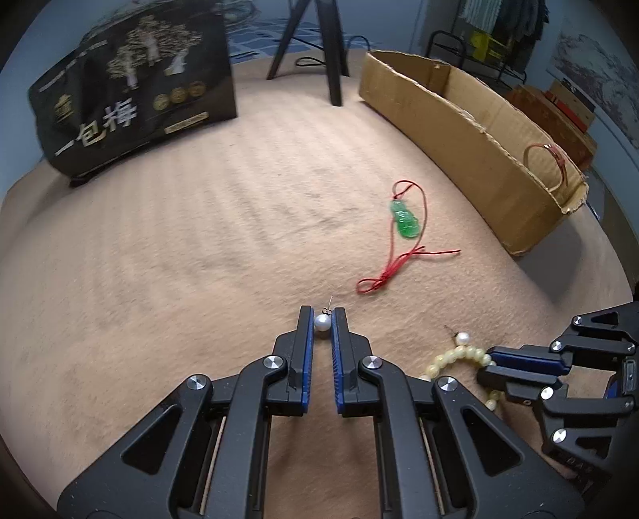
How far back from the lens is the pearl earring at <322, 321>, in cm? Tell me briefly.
In camera coordinates, the pearl earring at <322, 321> has a depth of 12.0cm.

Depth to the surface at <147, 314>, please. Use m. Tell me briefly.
Seen from the camera, the surface at <147, 314> lies at a depth of 0.117m.

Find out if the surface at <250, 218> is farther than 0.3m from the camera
No

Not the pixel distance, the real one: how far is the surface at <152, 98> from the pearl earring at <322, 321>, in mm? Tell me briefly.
The Euclidean distance from the surface at <152, 98> to the pearl earring at <322, 321> measures 250mm.

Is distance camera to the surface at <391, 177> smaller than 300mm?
Yes

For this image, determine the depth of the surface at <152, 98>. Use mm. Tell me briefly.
Along the camera's viewing axis, the surface at <152, 98> is 161mm out.

